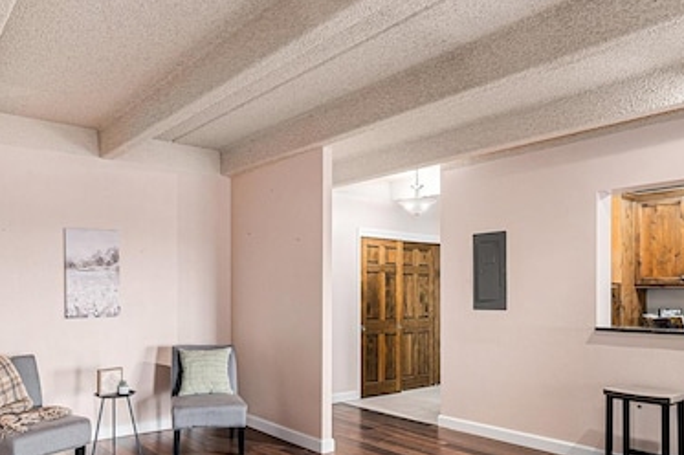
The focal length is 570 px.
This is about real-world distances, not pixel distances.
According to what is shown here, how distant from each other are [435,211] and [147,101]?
511 centimetres

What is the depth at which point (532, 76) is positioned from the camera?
3460mm

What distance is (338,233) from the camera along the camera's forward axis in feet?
23.6

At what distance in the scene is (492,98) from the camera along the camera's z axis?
4.31 meters

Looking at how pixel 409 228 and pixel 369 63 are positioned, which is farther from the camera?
pixel 409 228

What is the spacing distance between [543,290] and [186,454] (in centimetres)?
335

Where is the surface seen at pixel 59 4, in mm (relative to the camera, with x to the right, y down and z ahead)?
(-1479, -1157, 2947)

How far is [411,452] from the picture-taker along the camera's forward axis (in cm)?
480

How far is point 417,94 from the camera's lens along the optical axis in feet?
12.9

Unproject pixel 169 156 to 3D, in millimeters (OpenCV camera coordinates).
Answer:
(-1723, -693, 5595)

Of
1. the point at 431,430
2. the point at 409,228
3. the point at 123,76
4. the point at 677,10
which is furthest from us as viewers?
the point at 409,228

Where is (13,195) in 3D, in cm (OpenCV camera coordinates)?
(-279, -27, 464)

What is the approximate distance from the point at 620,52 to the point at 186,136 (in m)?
3.61

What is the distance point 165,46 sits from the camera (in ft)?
11.5

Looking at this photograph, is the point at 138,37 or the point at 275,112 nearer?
the point at 138,37

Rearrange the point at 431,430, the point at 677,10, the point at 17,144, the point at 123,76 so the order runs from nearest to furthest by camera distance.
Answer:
1. the point at 677,10
2. the point at 123,76
3. the point at 17,144
4. the point at 431,430

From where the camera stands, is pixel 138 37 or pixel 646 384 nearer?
pixel 138 37

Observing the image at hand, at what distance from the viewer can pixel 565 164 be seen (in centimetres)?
502

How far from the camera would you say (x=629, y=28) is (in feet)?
9.47

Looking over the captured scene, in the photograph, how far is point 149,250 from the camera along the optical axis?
17.8ft

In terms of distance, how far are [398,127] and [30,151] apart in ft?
10.4

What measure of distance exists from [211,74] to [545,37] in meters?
1.91

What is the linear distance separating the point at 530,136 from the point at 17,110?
4170mm
